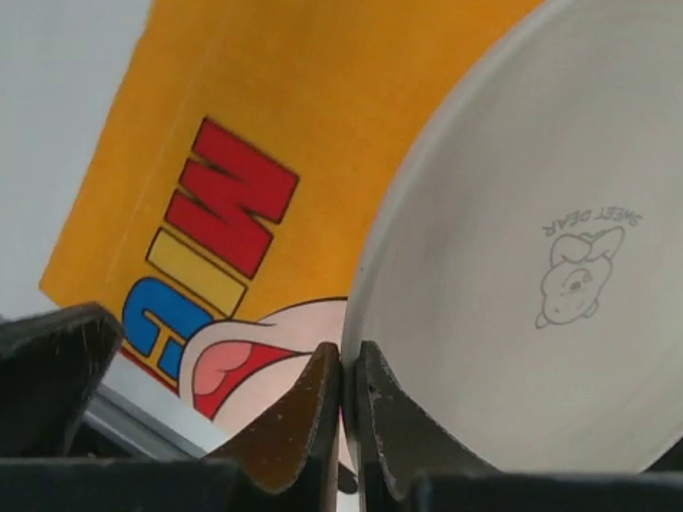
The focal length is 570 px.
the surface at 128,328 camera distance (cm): 40.0
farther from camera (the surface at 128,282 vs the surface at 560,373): surface at 128,282
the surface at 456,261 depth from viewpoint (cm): 15.5
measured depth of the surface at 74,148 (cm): 39.3
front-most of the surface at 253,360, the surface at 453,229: surface at 453,229
